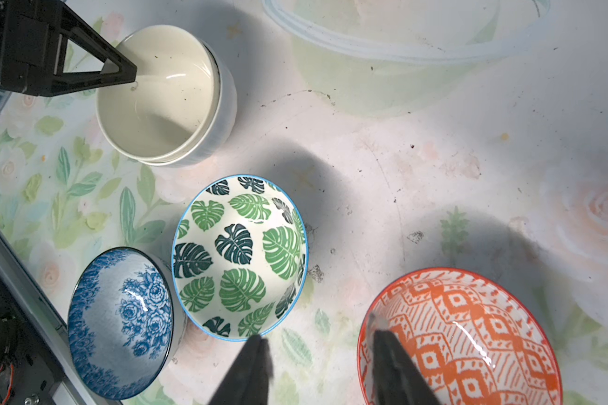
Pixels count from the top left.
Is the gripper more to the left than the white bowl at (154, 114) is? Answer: No
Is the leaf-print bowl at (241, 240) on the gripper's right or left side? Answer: Left
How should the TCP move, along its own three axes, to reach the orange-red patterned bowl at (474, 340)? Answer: Right by 12.0 centimetres, down by 12.6 centimetres, forward by 9.4 centimetres
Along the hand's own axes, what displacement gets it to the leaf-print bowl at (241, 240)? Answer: Left by 6.9 centimetres, down by 10.7 centimetres, forward by 17.5 centimetres
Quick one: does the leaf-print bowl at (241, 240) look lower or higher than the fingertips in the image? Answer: Higher
